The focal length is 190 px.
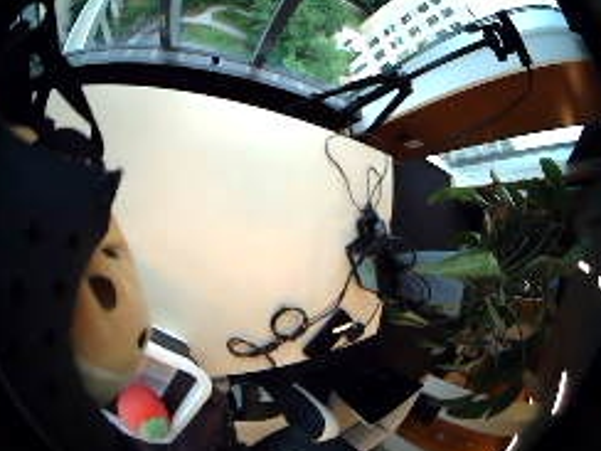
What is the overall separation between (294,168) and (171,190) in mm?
232

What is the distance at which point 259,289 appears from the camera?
34.4 centimetres

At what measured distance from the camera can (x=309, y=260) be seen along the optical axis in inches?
15.12

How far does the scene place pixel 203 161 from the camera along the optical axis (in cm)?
28.4

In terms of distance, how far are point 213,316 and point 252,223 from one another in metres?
0.192

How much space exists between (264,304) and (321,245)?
16.5 cm

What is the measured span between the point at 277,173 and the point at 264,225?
0.331ft

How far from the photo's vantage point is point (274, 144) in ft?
1.112

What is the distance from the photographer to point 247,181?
31.9 cm

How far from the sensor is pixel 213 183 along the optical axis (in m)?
0.294

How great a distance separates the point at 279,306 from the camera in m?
0.363

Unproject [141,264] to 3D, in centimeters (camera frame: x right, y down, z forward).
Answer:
(-26.6, 7.7, 25.0)

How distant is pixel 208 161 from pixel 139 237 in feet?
0.588

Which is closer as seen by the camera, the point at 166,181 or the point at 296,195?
the point at 166,181

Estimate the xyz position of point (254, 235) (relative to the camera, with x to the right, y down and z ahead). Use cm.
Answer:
(-8.2, 1.9, 33.2)

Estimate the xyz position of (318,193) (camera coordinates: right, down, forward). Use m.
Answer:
(0.039, -0.066, 0.383)

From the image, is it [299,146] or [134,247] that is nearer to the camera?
[134,247]

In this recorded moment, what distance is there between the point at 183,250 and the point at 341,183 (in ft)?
1.130

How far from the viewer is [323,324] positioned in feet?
1.388

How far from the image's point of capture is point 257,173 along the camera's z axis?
0.326m
